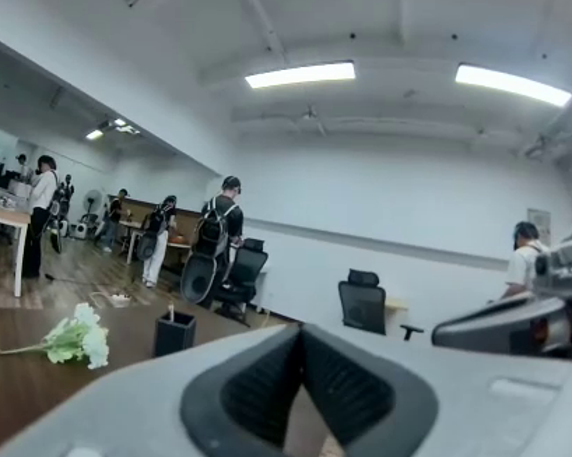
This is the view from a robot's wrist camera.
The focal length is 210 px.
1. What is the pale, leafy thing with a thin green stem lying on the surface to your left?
A flower stem, possibly artificial
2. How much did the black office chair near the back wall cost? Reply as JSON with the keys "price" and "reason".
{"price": null, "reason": "I can't tell what the chair cost from a photo."}
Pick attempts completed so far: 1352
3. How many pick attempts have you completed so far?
1352 pick attempts
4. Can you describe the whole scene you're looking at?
I'm looking over a dark wooden surface, with my gripper at the bottom of the view, into a white-walled room lit by bright ceiling lights. Several people are standing around the room, some wearing what look like backpack rigs, near tables and black office chairs. A stem of pale flowers and a small black container are on the surface close to me.
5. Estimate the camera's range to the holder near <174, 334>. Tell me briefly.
I'd say 0.50 m.
